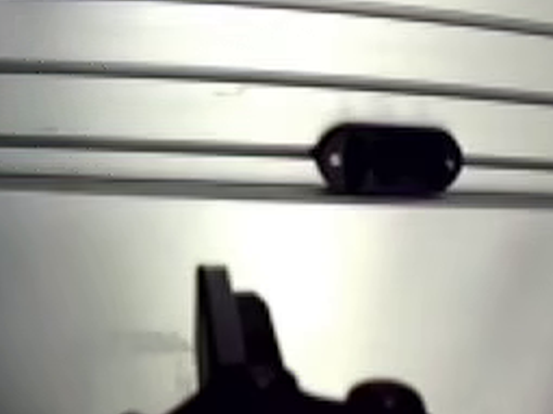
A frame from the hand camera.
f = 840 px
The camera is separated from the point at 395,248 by 58.7 cm.
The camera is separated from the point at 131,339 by 58.1 cm.
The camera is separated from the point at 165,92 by 51.5 cm.
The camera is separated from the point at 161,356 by 59.2 cm.
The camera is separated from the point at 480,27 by 53.8 cm.
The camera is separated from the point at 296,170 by 55.8 cm.
